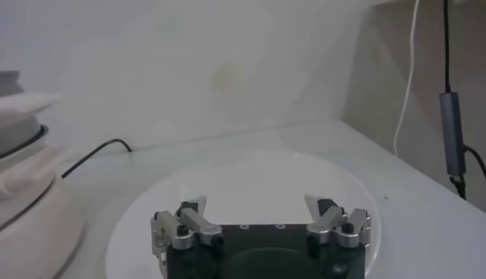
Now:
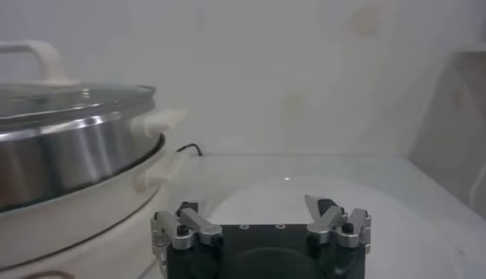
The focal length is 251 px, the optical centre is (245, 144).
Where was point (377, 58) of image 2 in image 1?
[297, 21]
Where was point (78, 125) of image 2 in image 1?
out of view
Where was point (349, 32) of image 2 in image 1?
out of view
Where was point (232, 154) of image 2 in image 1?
[166, 143]
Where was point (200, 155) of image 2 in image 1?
[129, 150]
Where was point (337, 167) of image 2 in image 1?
[274, 139]
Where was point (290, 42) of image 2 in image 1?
[205, 12]
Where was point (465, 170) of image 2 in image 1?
[393, 123]
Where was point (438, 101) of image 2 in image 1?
[361, 59]
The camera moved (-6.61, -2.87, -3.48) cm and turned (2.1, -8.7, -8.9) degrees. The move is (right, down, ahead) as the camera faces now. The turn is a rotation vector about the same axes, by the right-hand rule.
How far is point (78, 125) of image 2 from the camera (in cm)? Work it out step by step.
In image 1: out of view, so can't triangulate
Depth by eye ≈ 22.7 cm
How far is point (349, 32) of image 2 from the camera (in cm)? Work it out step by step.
In image 1: out of view, so can't triangulate
Depth by eye ≈ 55.9 cm
